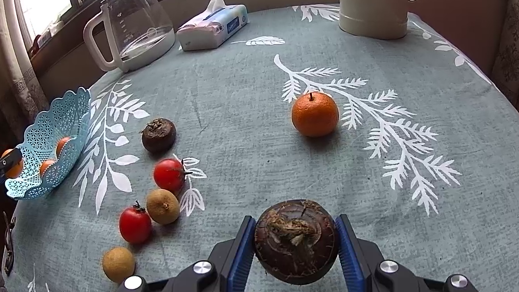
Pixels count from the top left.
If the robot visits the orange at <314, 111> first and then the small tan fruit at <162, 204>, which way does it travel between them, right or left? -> Left.
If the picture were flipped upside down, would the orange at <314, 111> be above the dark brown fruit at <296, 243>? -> No.
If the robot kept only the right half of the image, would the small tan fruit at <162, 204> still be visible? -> No.
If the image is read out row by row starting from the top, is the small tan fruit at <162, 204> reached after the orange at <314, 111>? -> Yes.
